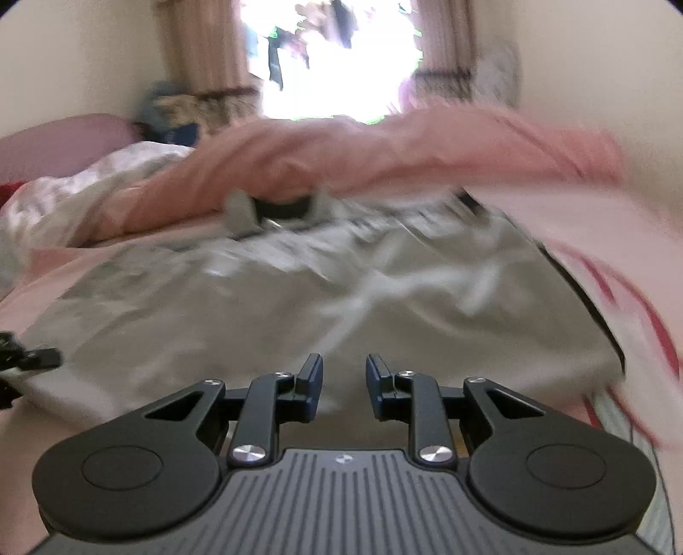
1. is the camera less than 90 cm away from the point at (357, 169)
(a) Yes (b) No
(a) Yes
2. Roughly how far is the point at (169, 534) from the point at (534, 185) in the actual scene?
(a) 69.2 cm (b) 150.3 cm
(a) 69.2 cm
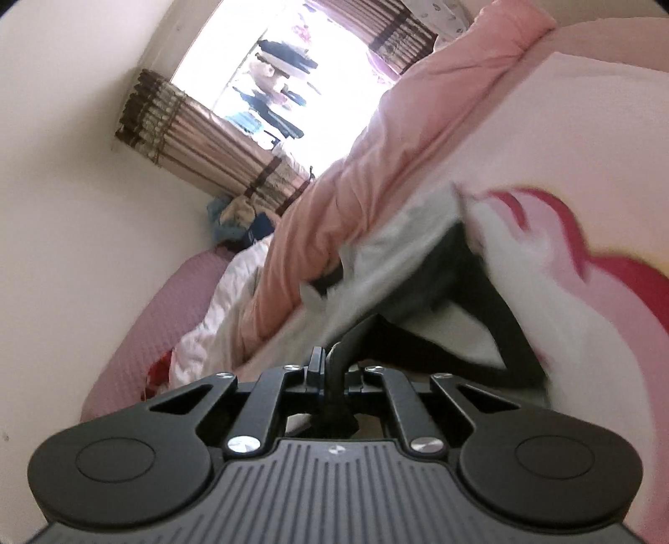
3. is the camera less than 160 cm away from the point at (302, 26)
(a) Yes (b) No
(b) No
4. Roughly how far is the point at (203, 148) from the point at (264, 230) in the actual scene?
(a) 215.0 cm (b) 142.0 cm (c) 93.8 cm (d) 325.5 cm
(c) 93.8 cm
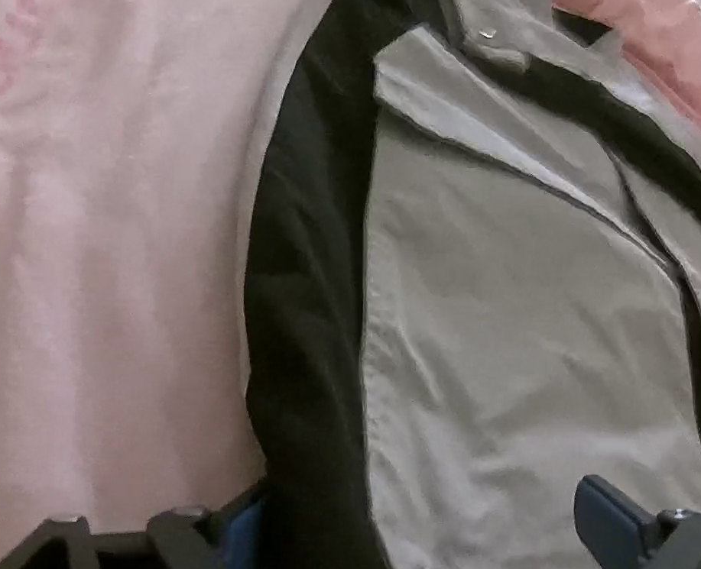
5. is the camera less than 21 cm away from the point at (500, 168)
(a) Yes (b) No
(b) No
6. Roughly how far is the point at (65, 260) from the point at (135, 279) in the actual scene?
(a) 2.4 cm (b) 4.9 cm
(a) 2.4 cm
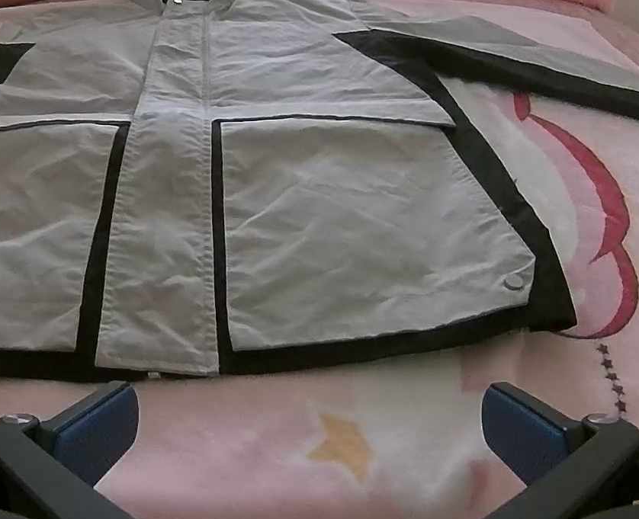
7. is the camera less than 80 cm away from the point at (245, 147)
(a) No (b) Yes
(b) Yes
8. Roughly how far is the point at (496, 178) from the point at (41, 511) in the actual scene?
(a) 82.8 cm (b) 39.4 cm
(b) 39.4 cm
